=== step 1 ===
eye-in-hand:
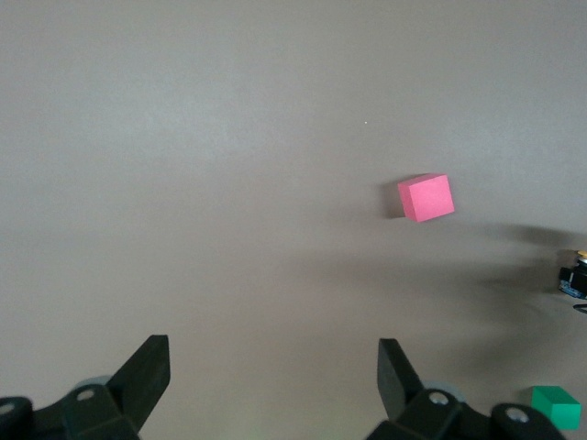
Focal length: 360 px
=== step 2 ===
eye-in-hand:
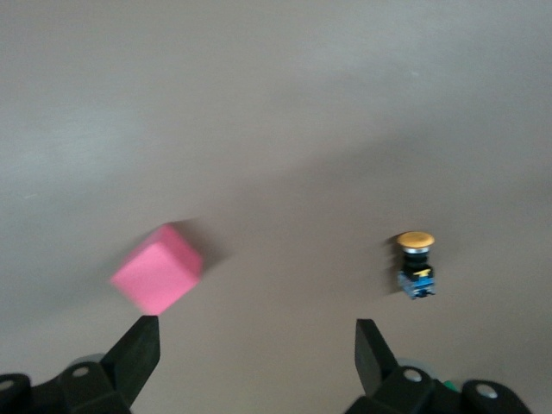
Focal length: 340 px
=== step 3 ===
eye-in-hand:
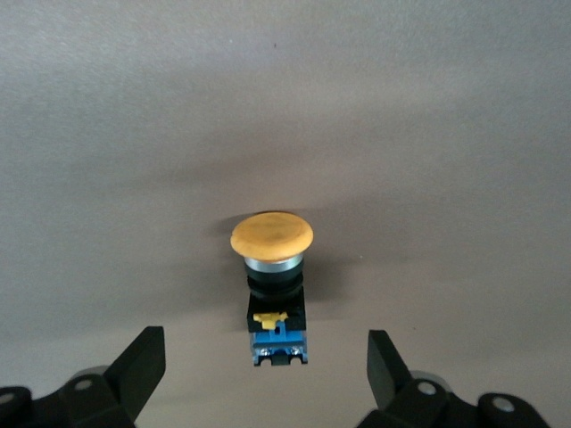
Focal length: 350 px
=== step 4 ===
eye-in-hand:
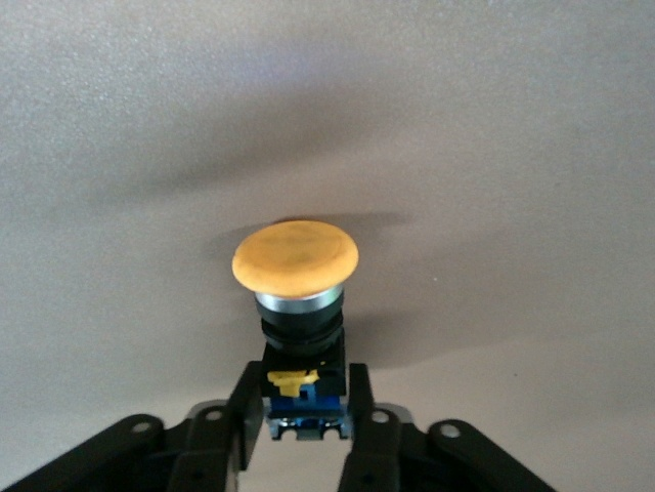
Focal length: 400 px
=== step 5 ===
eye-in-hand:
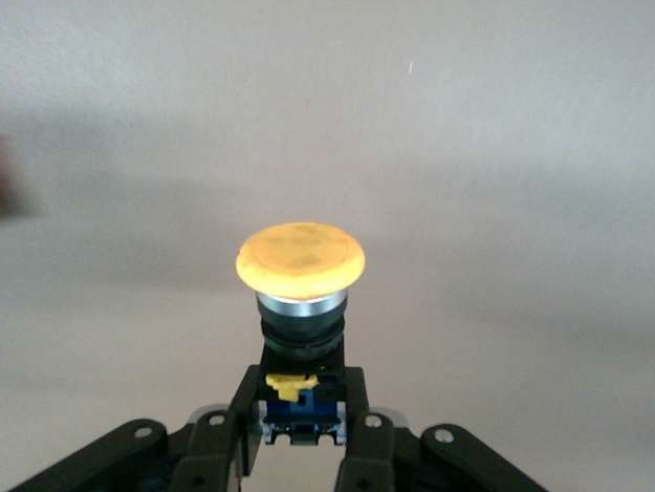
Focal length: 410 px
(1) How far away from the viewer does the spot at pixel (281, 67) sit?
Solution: 277 mm or so.
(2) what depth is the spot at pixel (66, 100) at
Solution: The depth is 278 mm.
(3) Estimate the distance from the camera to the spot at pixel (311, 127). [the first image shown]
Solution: That's 576 mm.
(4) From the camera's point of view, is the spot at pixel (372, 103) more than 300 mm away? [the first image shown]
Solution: yep
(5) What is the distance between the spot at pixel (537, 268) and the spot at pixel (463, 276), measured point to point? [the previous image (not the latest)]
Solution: roughly 27 mm
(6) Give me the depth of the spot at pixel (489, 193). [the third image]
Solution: 174 mm.
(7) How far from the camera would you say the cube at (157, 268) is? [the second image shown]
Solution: The camera is 322 mm from the cube at (157, 268).
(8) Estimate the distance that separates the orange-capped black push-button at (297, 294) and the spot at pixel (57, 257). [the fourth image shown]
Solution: That's roughly 99 mm.
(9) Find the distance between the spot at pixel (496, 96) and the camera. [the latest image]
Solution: Looks like 286 mm.
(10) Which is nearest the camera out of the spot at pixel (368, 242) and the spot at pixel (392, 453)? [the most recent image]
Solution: Going with the spot at pixel (392, 453).
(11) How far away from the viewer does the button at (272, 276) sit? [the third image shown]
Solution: I'd say 161 mm.
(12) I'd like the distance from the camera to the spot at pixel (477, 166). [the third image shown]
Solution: It's about 167 mm away.
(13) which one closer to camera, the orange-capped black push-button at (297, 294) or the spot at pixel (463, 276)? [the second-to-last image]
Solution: That's the orange-capped black push-button at (297, 294).
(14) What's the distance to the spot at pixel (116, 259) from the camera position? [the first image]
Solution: Its depth is about 613 mm.
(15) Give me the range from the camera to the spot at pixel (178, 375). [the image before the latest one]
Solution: 177 mm or so.
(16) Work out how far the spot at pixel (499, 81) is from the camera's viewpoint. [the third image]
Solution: Roughly 150 mm from the viewpoint.
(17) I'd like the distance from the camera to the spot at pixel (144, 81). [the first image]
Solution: 564 mm or so.
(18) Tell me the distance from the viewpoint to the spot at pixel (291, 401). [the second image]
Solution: About 465 mm from the camera.
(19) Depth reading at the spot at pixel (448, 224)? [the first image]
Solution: Depth: 603 mm.
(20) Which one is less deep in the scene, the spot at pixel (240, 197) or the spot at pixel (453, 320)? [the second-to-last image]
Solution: The spot at pixel (240, 197) is in front.
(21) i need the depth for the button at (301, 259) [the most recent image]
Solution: I'd say 115 mm.
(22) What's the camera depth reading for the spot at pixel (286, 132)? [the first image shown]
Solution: It's roughly 578 mm from the lens.
